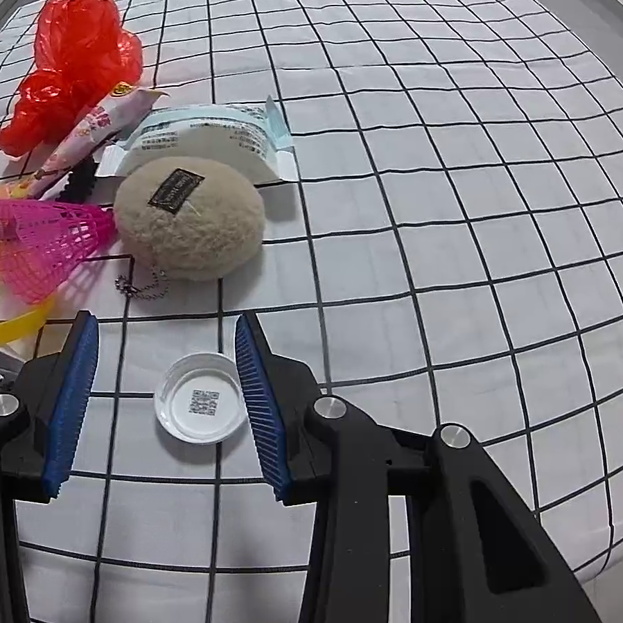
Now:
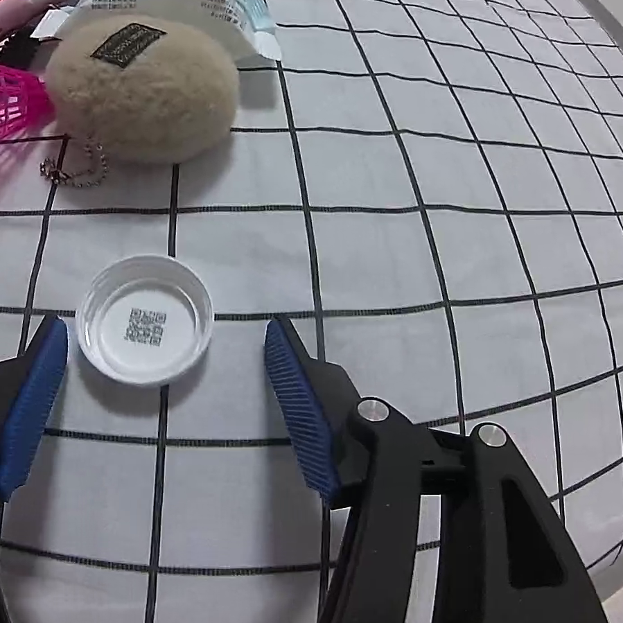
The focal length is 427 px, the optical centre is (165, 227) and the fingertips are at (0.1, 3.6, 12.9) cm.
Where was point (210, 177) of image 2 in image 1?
[246, 285]
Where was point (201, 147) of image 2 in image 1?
[237, 264]
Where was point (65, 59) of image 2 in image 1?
[129, 204]
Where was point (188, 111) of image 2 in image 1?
[226, 244]
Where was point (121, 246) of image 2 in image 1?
[183, 344]
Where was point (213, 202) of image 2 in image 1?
[249, 306]
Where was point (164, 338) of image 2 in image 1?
[217, 410]
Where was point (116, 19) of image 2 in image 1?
[163, 162]
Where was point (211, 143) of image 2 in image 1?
[245, 260]
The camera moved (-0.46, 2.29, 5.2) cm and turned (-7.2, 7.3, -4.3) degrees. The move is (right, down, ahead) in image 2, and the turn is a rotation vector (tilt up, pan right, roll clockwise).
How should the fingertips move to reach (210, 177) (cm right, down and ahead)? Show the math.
In image 1: (246, 285)
Lens distortion: small
With the camera's turn undone = (246, 285) rotated by (7.2, -7.3, 4.3) degrees = (188, 234)
Shift in y = 234 - 177 = 57 px
Pixels from centre = 234 - 227 = 7 px
Depth = (focal length × move down - pixels from centre × move ahead) / shift = (427 × 2.29 - 7 × 5.2) / 57 = (977.83 - 36.4) / 57 = 941.43 / 57 = 16.5 cm
Right of the camera = (x - centre x) × depth / focal length = (210 - 165) × 16.5 / 427 = 1.7 cm
Down from the camera = (y - centre y) × depth / focal length = (177 - 227) × 16.5 / 427 = -1.9 cm
From the fingertips = (right, down, depth) - fingertips = (1.7, -1.9, 16.5) - (0.1, 3.6, 12.9) = (1.6, -5.5, 3.6) cm
Would the fingertips close on that exact spot? no
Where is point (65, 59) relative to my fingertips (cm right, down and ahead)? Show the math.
In image 1: (129, 204)
Lens distortion: too large to triangulate
Depth ≈ 14.5 cm
Right of the camera ≈ -3.7 cm
Down from the camera ≈ -6.2 cm
From the fingertips = (right, down, depth) - fingertips = (-3.7, -6.2, 14.5) - (0.1, 3.6, 12.9) = (-3.8, -9.8, 1.6) cm
Would the fingertips close on that exact spot? no
